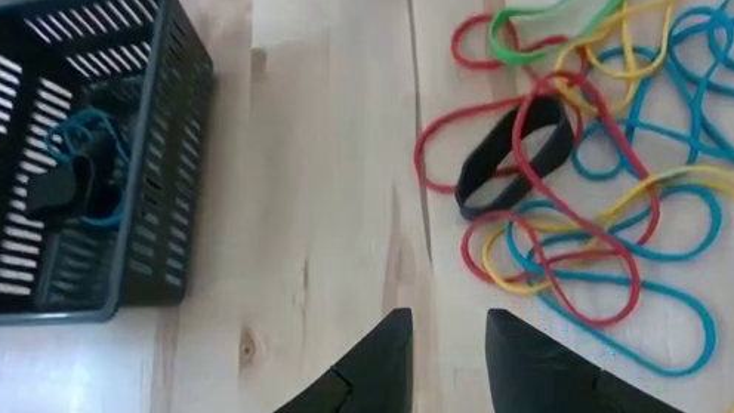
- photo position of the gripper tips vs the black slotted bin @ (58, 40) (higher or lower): Lower.
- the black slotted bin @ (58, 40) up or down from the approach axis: Up.
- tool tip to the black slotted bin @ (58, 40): 0.26m.
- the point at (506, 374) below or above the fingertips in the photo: Below.
